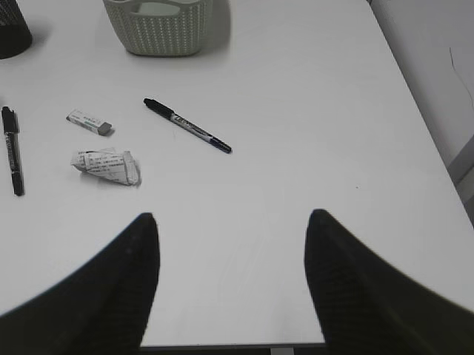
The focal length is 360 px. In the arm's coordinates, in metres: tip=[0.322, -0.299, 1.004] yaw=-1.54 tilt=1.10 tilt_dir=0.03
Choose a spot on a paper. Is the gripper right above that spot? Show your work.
Paper: pixel (107, 164)
Where the gripper would land: below the image
Error right in the image ≈ -0.130 m
Error up in the image ≈ 0.188 m
Image right, in the arm's axes = (cos(yaw), sin(yaw)) = (cos(-1.54), sin(-1.54)) = (0.031, -1.000)
Image up, in the arm's axes = (-sin(yaw), cos(yaw)) = (1.000, 0.031)
Move = error right × image right + error up × image up = -0.130 × (0.031, -1.000) + 0.188 × (1.000, 0.031) = (0.184, 0.136) m
Target = tip + move = (0.322, -0.299) + (0.184, 0.136) = (0.506, -0.163) m
Length of the move = √(0.184² + 0.136²) = 0.229 m
Lined up (within 0.02 m)? 0.229 ≥ 0.02, so no
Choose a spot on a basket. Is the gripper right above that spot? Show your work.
Basket: pixel (152, 27)
Where the gripper would land: below the image
Error right in the image ≈ -0.102 m
Error up in the image ≈ 0.394 m
Image right, in the arm's axes = (cos(yaw), sin(yaw)) = (cos(-1.54), sin(-1.54)) = (0.031, -1.000)
Image up, in the arm's axes = (-sin(yaw), cos(yaw)) = (1.000, 0.031)
Move = error right × image right + error up × image up = -0.102 × (0.031, -1.000) + 0.394 × (1.000, 0.031) = (0.391, 0.114) m
Target = tip + move = (0.322, -0.299) + (0.391, 0.114) = (0.713, -0.185) m
Length of the move = √(0.391² + 0.114²) = 0.407 m
Lined up (within 0.02 m)? 0.407 ≥ 0.02, so no
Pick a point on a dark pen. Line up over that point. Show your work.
Dark pen: pixel (153, 105)
Where the gripper would land: below the image
Error right in the image ≈ -0.099 m
Error up in the image ≈ 0.301 m
Image right, in the arm's axes = (cos(yaw), sin(yaw)) = (cos(-1.54), sin(-1.54)) = (0.031, -1.000)
Image up, in the arm's axes = (-sin(yaw), cos(yaw)) = (1.000, 0.031)
Move = error right × image right + error up × image up = -0.099 × (0.031, -1.000) + 0.301 × (1.000, 0.031) = (0.298, 0.108) m
Target = tip + move = (0.322, -0.299) + (0.298, 0.108) = (0.620, -0.191) m
Length of the move = √(0.298² + 0.108²) = 0.317 m
Already lined up (within 0.02 m)? 0.317 ≥ 0.02, so no
